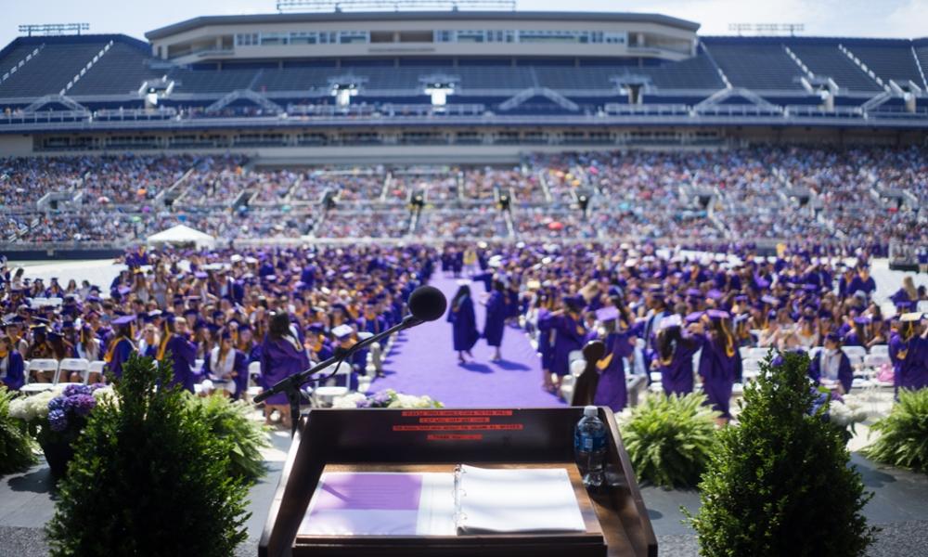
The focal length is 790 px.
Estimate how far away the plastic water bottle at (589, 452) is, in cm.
293.8
